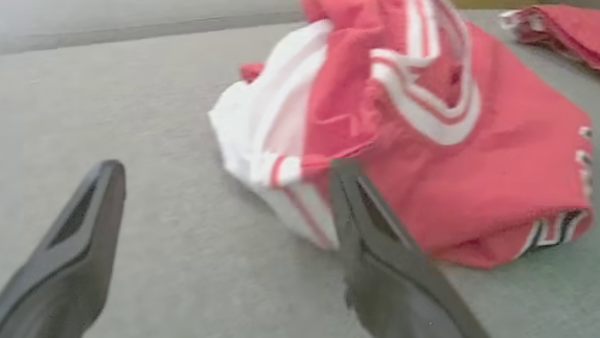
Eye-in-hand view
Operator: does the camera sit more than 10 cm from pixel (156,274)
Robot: Yep
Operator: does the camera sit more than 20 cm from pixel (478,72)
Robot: Yep
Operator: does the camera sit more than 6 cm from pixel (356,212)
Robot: Yep
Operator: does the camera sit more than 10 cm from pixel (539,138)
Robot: Yep
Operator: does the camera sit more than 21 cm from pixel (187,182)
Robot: Yep
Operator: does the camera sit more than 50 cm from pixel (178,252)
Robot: Nope
